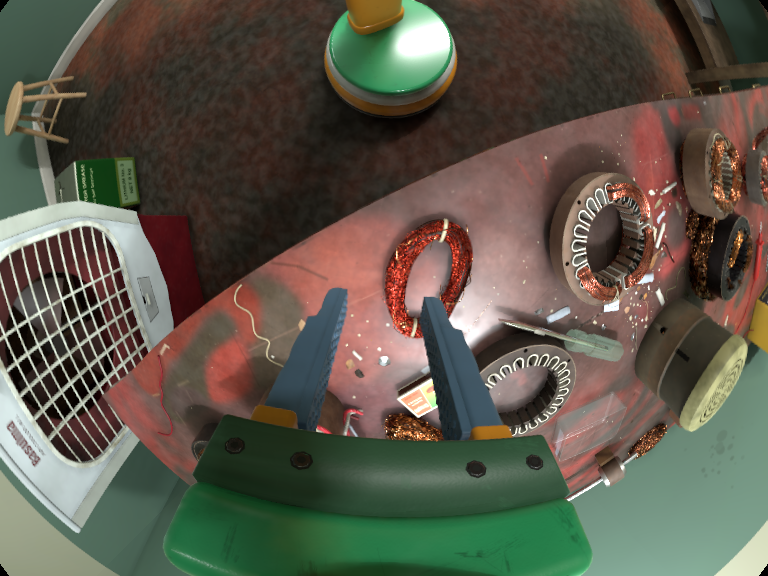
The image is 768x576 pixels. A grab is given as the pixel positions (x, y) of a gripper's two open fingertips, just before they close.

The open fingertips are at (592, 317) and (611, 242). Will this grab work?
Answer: Yes

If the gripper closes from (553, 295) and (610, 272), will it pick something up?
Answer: No

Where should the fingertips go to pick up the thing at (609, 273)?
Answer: [[604, 213], [614, 163]]

